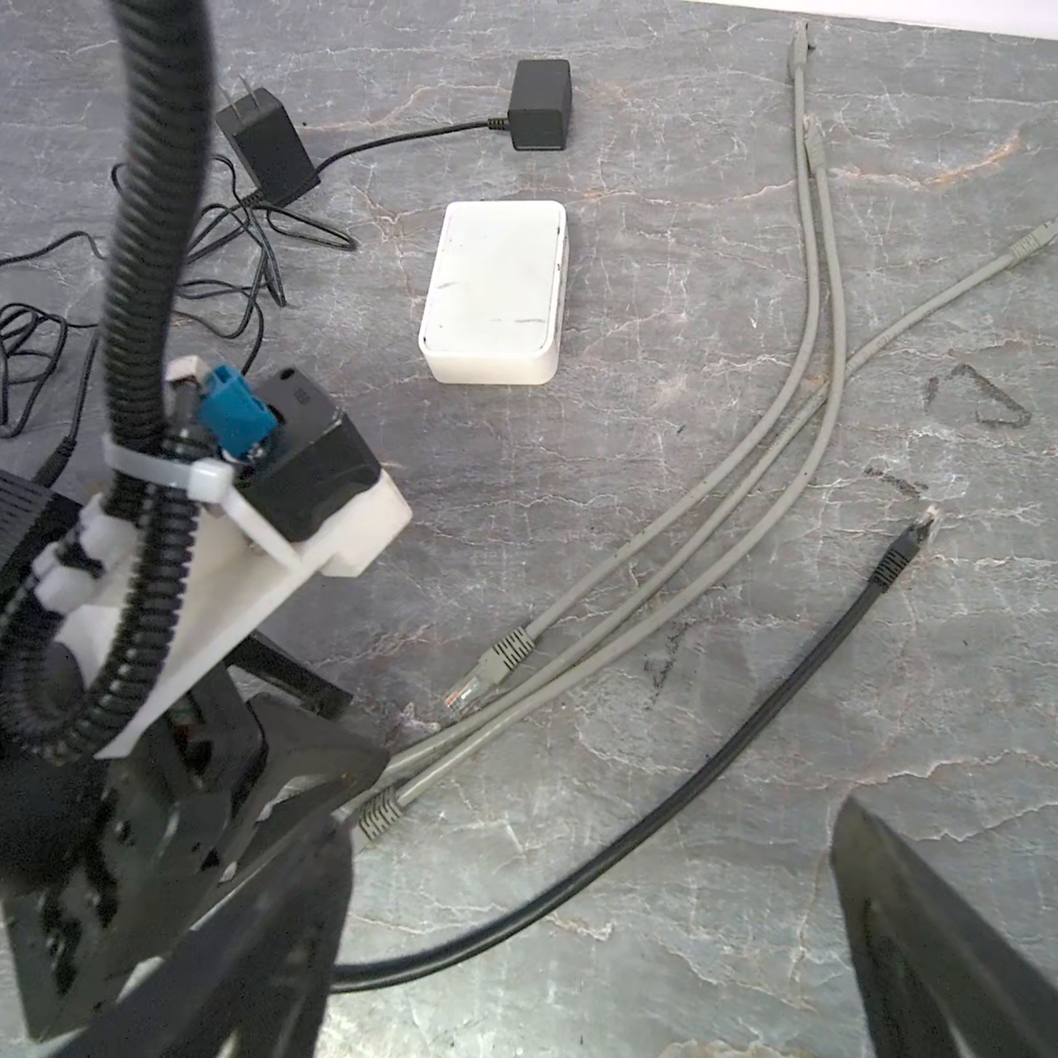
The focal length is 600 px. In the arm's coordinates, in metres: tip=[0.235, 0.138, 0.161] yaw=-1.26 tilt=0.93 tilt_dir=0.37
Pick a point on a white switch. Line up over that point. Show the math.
White switch: at (495, 292)
Spot straight below the gripper: (617, 835)
Error right in the image ≈ -0.058 m
Error up in the image ≈ 0.238 m
Image right, in the arm's axes = (cos(yaw), sin(yaw)) = (cos(-1.26), sin(-1.26)) = (0.306, -0.952)
Image up, in the arm's axes = (-sin(yaw), cos(yaw)) = (0.952, 0.306)
Move = error right * image right + error up * image up = -0.058 * (0.306, -0.952) + 0.238 * (0.952, 0.306) = (0.209, 0.128) m
Target = tip + move = (0.235, 0.138) + (0.209, 0.128) = (0.444, 0.266) m
Distance to move = sqrt(0.209^2 + 0.128^2) = 0.245 m
Already lined up (within 0.02 m)? 0.245 >= 0.02, so no
